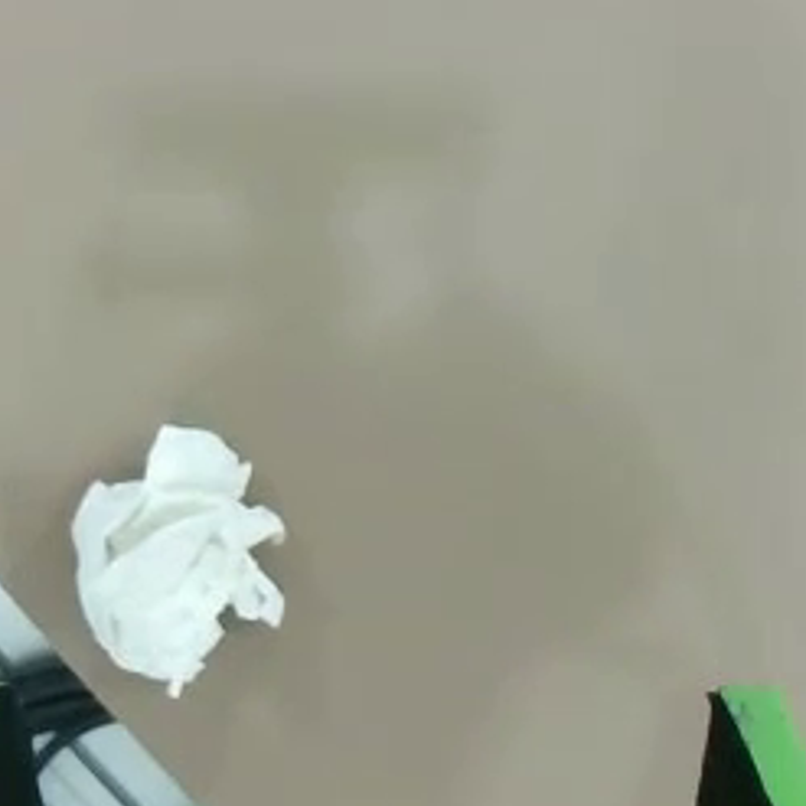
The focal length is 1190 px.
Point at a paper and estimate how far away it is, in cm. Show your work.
Position in the image: (168, 540)
Edge pixels: (87, 619), (247, 506)
Span in the image = √((247 - 87)² + (619 - 506)²) = 196 px
Real span ≈ 4.4 cm
Depth = focal length × real span / span in the image = 1190 × 4.4 / 196 = 26.7 cm
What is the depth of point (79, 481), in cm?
28.0
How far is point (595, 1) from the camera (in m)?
0.269
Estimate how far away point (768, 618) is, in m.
0.292
